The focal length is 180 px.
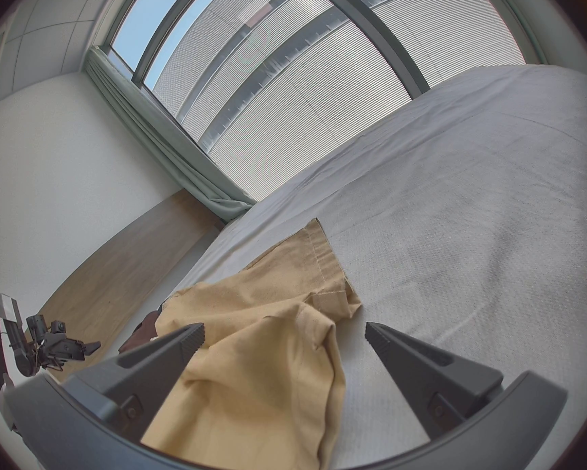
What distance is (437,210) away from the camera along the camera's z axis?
0.14 meters

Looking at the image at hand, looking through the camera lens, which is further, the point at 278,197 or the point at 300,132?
the point at 300,132

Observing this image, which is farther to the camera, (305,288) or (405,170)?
(405,170)

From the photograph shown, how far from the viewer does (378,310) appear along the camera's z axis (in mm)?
117

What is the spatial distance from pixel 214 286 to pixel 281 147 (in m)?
1.01

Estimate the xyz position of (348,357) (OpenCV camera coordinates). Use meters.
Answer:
(0.039, 0.083, 0.103)

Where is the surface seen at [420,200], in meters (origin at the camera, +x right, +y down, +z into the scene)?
(0.141, -0.038, 0.170)

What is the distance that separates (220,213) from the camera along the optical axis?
123.6cm

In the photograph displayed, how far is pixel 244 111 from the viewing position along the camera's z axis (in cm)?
96.4

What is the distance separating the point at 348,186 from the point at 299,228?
13.0cm

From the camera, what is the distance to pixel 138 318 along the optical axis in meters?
0.67

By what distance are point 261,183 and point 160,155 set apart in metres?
0.80

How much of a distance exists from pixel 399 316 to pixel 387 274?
4.0 cm

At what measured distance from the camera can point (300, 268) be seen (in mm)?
223

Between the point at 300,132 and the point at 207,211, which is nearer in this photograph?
the point at 300,132

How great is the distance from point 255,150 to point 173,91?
86.1cm

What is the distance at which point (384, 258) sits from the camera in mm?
150

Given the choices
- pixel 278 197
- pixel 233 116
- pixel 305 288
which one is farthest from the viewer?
pixel 233 116

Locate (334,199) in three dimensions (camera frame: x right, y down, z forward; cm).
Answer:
(8.0, -6.8, 33.5)

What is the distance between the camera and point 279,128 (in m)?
1.00

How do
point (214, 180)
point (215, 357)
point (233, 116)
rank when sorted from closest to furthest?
point (215, 357) < point (233, 116) < point (214, 180)

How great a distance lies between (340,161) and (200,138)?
1.10 metres

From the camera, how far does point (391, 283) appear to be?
12.6 cm
